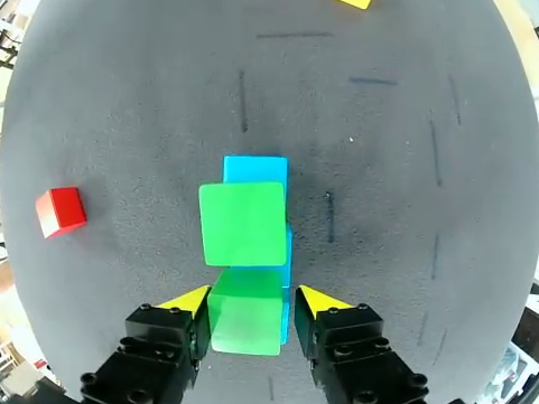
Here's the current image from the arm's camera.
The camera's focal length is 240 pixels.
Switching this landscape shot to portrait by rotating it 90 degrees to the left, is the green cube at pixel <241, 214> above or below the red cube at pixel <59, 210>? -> above
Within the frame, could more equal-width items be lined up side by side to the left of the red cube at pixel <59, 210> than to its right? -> no
